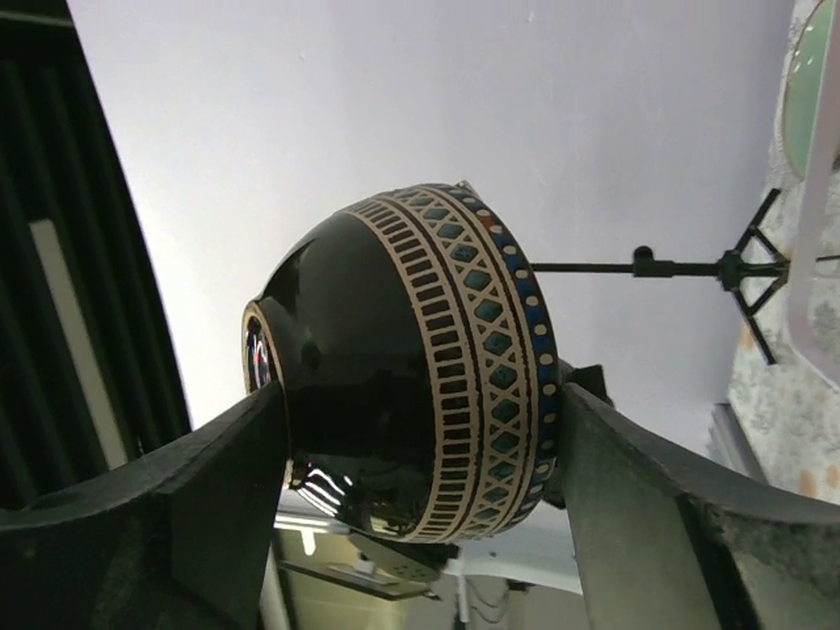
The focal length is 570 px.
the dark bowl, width 2.7 inches
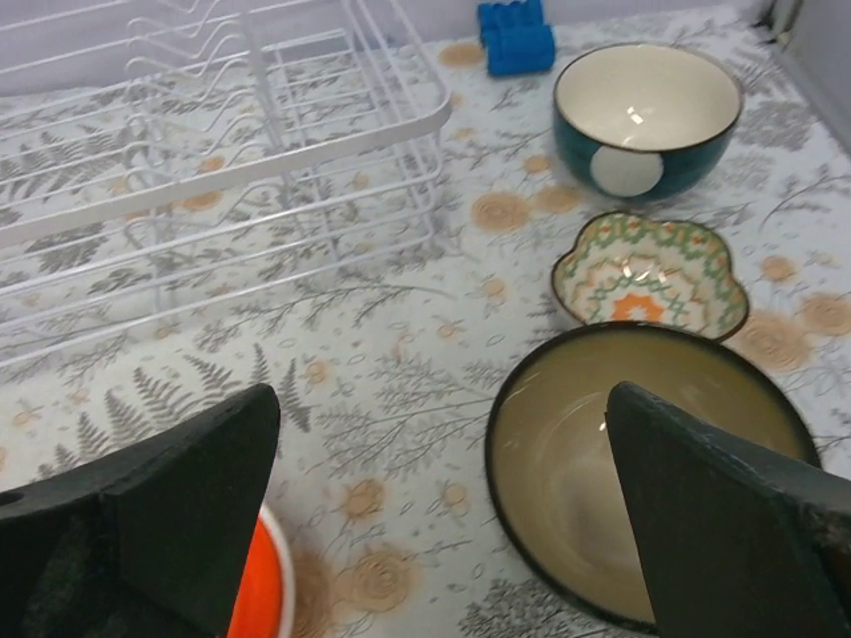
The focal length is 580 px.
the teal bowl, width 4.3 inches
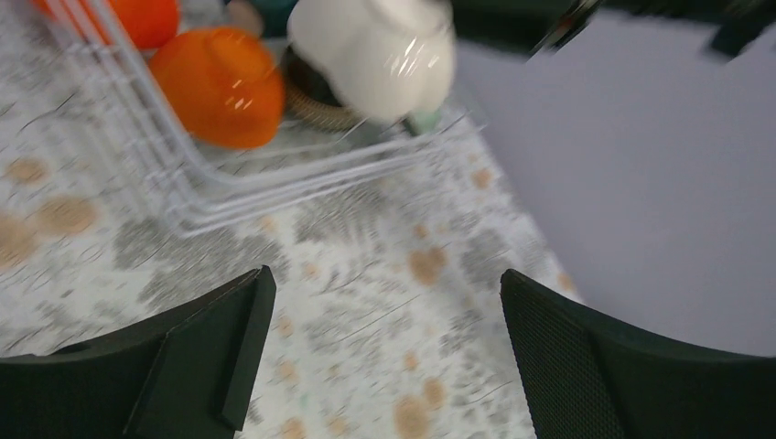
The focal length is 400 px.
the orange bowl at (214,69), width 3.7 inches
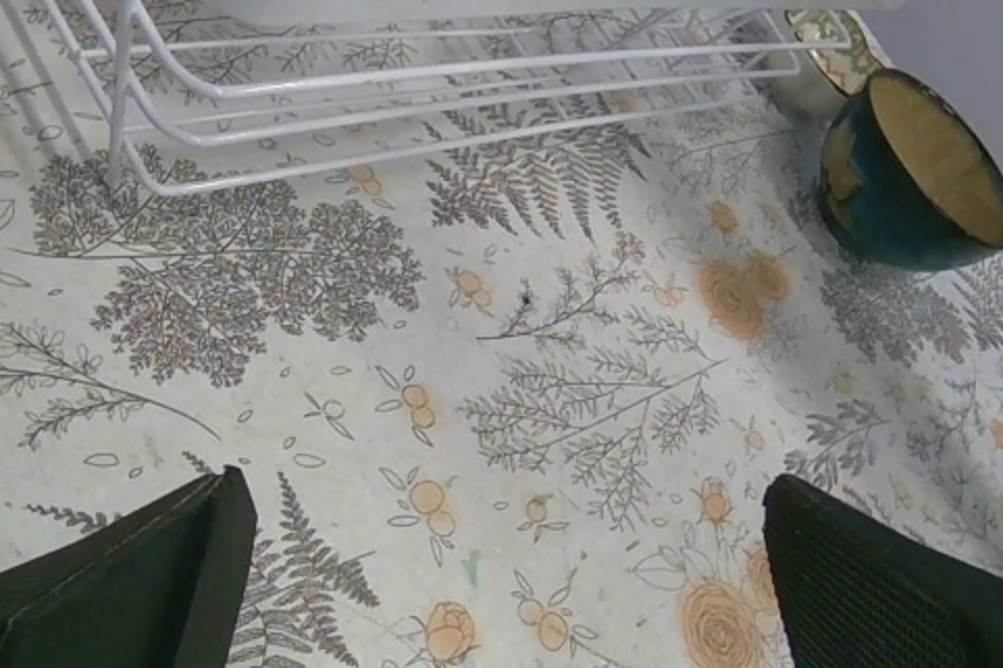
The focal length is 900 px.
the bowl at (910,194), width 4.2 inches
